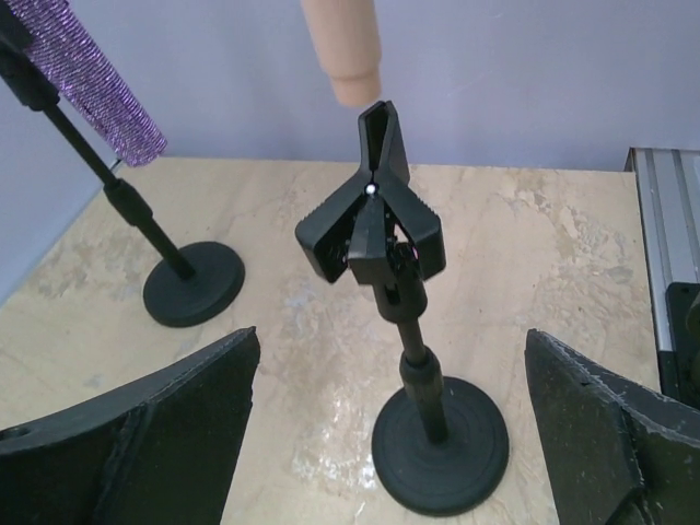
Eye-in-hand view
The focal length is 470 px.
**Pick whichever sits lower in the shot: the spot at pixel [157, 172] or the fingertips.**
The fingertips.

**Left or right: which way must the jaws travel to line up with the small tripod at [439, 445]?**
Right.

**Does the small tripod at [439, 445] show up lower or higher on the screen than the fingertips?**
Lower.

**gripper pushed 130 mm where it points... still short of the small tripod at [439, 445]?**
Nope.

